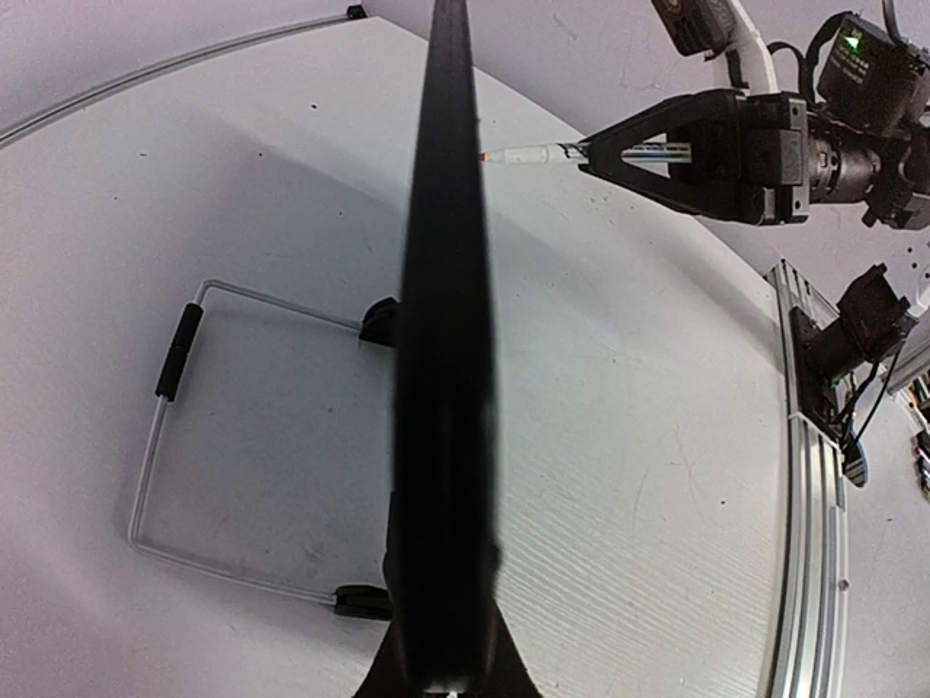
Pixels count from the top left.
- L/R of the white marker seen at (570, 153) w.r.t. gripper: right
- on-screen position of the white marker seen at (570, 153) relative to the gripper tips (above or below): above
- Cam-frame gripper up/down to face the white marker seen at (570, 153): up
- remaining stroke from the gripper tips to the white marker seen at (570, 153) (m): 0.168
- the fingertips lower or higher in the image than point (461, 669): higher
